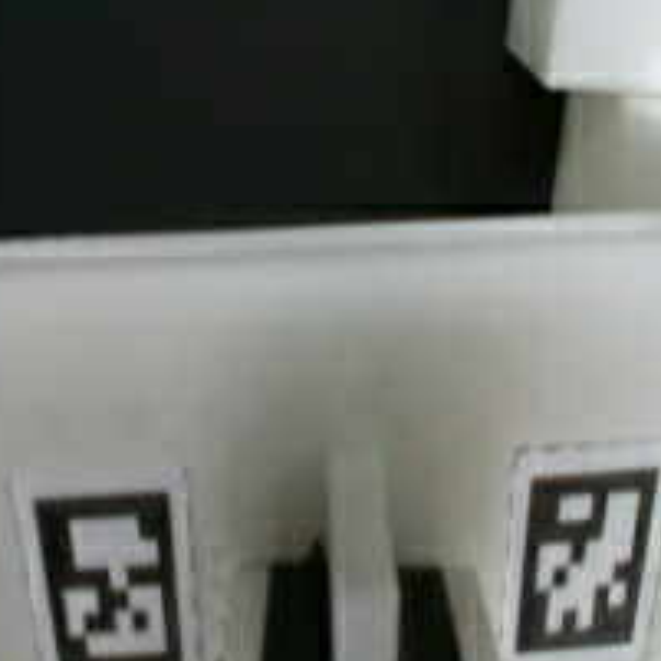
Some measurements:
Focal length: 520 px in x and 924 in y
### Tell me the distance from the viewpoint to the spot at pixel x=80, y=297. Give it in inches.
2.9 in

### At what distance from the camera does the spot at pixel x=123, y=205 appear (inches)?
5.4 in

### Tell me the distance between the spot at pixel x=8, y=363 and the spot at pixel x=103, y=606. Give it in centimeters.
2.7 cm

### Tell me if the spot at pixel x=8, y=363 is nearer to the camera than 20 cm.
Yes

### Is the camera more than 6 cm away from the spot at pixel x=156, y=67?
Yes

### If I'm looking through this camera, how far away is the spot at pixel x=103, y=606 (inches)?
3.4 in

